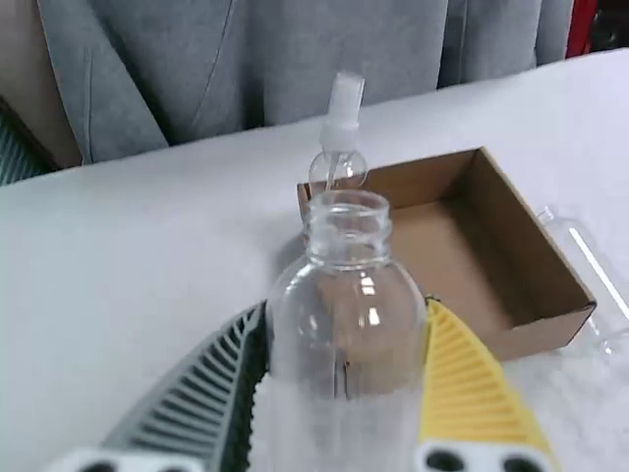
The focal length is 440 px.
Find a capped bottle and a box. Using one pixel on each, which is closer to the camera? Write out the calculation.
Capped bottle: at (339, 138), depth ≈ 27.8 cm
Box: at (472, 247), depth ≈ 36.1 cm
Compare the depths: 27.8 < 36.1
Closer: capped bottle
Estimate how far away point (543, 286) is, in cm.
30.4
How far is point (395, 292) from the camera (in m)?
0.111
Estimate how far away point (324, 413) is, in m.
0.111
